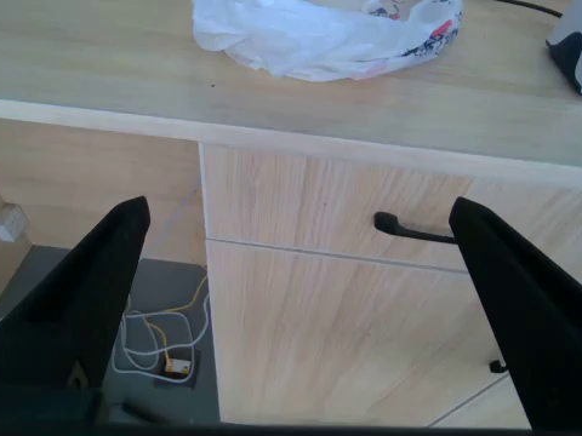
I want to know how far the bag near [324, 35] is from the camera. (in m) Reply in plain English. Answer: The estimated depth of the bag near [324, 35] from the camera is 0.293 m.
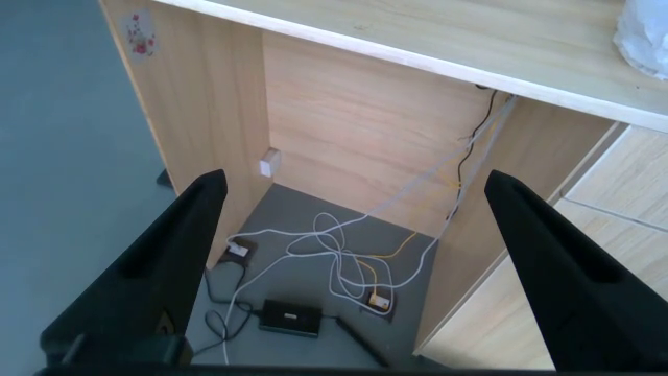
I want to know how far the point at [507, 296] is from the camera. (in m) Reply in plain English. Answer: The estimated depth of the point at [507, 296] from the camera is 0.718 m.
